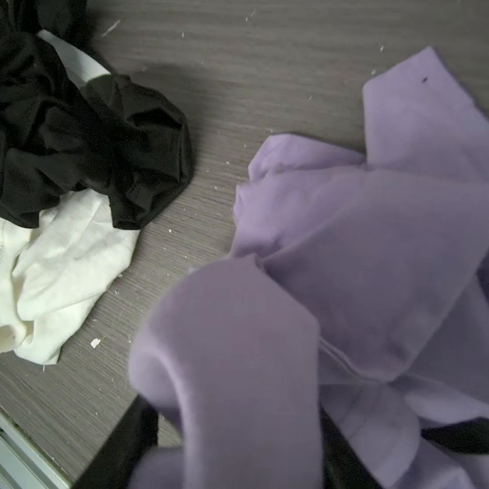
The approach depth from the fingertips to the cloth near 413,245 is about 3.2 cm.
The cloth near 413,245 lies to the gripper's right.
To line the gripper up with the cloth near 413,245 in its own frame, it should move 7.0 cm to the right and 3.3 cm up.
